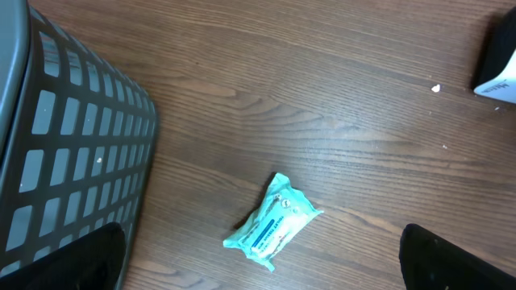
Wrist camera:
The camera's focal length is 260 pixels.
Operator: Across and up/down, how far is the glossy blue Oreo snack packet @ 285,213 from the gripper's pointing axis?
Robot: Right 3.6 cm, then down 16.4 cm.
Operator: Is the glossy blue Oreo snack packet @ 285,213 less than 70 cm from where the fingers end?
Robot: Yes.
